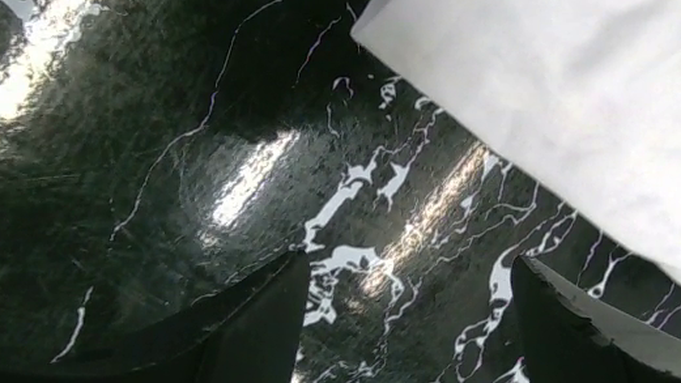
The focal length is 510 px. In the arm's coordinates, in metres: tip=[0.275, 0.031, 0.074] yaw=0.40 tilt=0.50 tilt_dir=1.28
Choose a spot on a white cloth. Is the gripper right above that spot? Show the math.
White cloth: pixel (628, 37)
Going straight down, the gripper lands at: (359, 178)
Gap right in the picture ≈ 0.112 m
Gap up in the picture ≈ 0.050 m
Picture right, in the arm's axes = (cos(yaw), sin(yaw)) = (cos(0.40), sin(0.40)) = (0.921, 0.389)
Picture up, in the arm's axes = (-sin(yaw), cos(yaw)) = (-0.389, 0.921)
Move = gap right · picture right + gap up · picture up = 0.112 · (0.921, 0.389) + 0.050 · (-0.389, 0.921) = (0.084, 0.090) m
New position = tip + move = (0.275, 0.031) + (0.084, 0.090) = (0.359, 0.121) m
Distance to move = √(0.084² + 0.090²) = 0.123 m
Lined up (within 0.02 m)? 0.123 ≥ 0.02, so no
